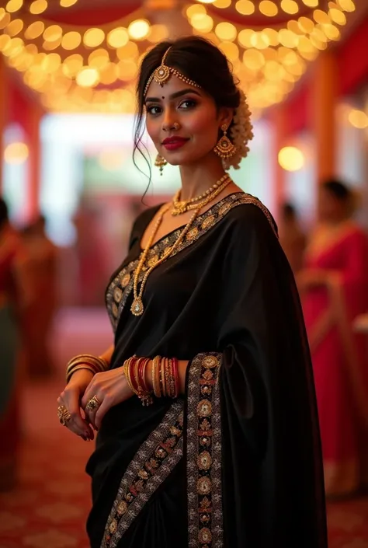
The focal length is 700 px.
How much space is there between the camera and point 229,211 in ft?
4.87

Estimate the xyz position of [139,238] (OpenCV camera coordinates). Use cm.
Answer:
(-11, -9, 173)

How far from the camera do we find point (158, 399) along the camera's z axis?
4.86 feet

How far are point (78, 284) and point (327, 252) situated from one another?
9853mm

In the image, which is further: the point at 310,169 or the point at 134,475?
the point at 310,169

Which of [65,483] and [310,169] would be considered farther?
[310,169]

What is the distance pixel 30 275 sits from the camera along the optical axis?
6.80 meters

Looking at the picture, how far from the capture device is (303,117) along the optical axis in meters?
9.80

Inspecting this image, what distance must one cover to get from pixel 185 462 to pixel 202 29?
4638 mm

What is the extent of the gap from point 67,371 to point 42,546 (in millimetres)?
1396

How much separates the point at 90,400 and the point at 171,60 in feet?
2.43

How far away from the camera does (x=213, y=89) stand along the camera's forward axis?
151 cm

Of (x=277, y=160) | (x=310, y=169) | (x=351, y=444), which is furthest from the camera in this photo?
(x=277, y=160)

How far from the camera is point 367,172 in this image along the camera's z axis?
271 inches

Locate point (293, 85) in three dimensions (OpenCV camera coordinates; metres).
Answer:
(1.35, -2.32, 8.68)

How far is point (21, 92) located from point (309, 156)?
4.30 meters

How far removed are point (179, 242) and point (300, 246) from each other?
15.8 feet

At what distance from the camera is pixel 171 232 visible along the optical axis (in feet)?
5.24

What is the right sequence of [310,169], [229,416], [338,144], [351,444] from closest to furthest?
1. [229,416]
2. [351,444]
3. [338,144]
4. [310,169]

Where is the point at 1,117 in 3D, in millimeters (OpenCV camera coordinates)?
(-1816, -1550, 6992)

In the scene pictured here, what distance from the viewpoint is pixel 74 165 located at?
13.2m

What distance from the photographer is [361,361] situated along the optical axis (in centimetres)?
353

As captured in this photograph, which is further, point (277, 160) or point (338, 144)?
point (277, 160)
